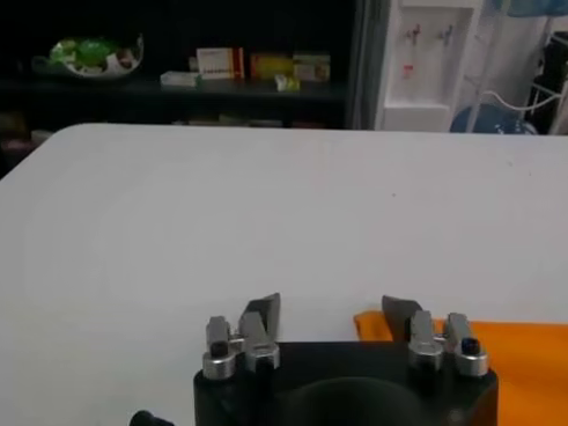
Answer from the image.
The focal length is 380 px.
**Is the point at (213, 59) further away from the camera than the point at (540, 228)?
A) Yes
B) No**
A

**Looking at this photo, what's the depth of the point at (447, 222)?
A) 64 mm
B) 176 mm
C) 291 mm
D) 106 mm**
C

**The point at (331, 322) to the point at (213, 59), how far?
A) 2815 mm
B) 1440 mm
C) 377 mm
D) 737 mm**
B

**Distance from camera to the point at (287, 173): does it exceed 150 mm?
A) No
B) Yes**
B

**What's the spatial distance between the point at (287, 173) and the point at (411, 228)?
A) 210 mm
B) 124 mm**
B

**Would the point at (309, 52) be more than 910 mm from the camera in this shot?
A) No
B) Yes**
B

